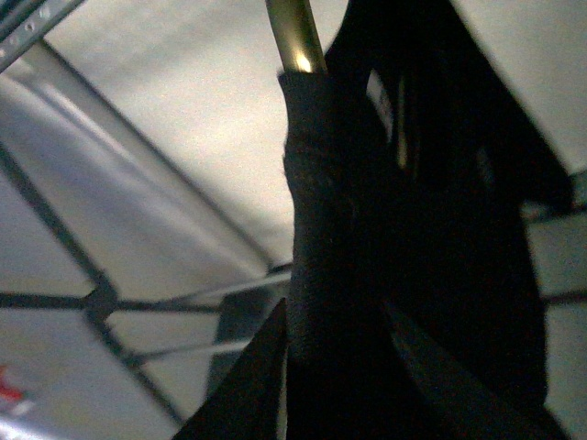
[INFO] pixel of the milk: not in frame
